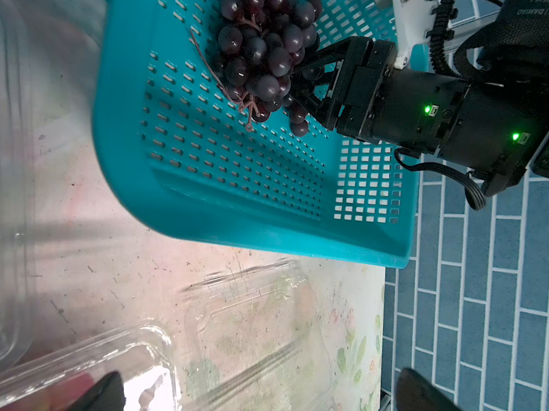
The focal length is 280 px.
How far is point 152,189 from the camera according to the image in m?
0.090

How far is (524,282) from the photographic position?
518 millimetres

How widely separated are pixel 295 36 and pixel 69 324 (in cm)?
24.4

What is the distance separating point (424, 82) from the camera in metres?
0.200

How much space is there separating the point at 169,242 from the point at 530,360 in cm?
66.3

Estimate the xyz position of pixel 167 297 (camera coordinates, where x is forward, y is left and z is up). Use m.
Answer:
(0.207, 0.083, -0.067)

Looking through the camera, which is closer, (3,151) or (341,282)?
(3,151)

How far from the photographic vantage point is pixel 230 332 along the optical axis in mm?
259

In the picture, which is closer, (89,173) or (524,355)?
(89,173)

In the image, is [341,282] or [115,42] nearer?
[115,42]

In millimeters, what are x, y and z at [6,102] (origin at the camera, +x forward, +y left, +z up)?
(136, 137, 49)

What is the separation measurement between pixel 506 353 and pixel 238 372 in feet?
1.802

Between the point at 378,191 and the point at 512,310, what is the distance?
15.73 inches

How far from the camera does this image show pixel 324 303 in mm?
401

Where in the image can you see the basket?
(259, 217)

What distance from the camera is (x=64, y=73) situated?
0.155 meters

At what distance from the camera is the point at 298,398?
35.4cm

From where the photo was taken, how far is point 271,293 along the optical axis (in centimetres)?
30.6
